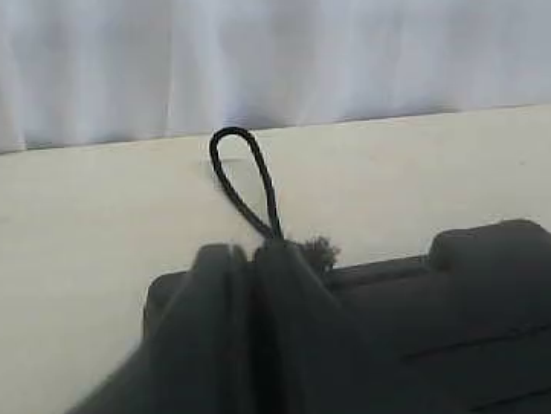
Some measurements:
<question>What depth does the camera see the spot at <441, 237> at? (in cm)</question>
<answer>46.4 centimetres.</answer>
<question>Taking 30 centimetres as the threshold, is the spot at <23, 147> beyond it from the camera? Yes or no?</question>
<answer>Yes</answer>
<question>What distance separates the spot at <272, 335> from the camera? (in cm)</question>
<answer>Looks like 9.0 centimetres.</answer>
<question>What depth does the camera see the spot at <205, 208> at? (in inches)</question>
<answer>23.7 inches or so.</answer>
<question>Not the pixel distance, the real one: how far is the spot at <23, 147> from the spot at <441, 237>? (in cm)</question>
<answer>Just about 38.6 centimetres.</answer>
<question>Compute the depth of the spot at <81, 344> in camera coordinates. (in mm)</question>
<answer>450 millimetres from the camera.</answer>
